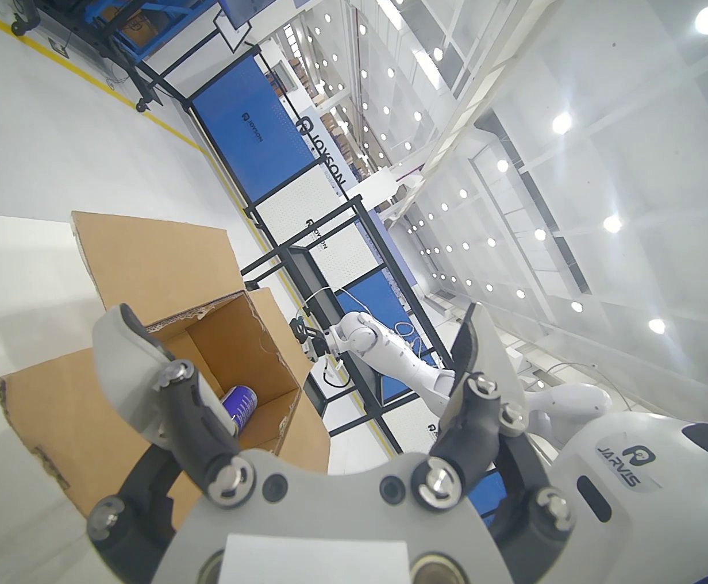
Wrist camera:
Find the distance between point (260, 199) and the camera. 307.6 cm.
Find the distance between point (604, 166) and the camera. 389.4 cm.
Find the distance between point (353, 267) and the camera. 319.5 cm.
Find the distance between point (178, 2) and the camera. 208.0 cm.
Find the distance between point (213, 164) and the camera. 294.3 cm.
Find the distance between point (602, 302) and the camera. 482.0 cm.
